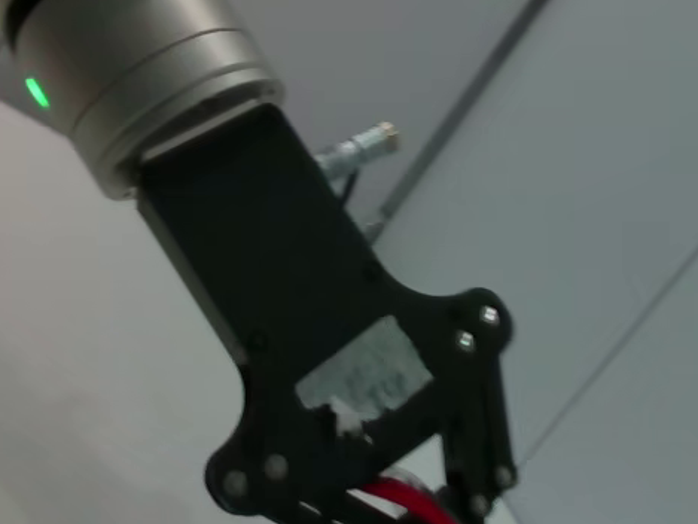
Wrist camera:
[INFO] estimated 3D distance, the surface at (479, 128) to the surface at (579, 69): 9.4 cm.
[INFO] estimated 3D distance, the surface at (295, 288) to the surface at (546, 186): 43.3 cm.
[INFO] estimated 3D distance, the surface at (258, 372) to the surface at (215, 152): 4.8 cm.
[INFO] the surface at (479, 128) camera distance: 67.7 cm.
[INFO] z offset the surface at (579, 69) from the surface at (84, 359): 27.4 cm.
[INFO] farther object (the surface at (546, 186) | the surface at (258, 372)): The surface at (546, 186).
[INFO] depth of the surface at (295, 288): 19.1 cm.
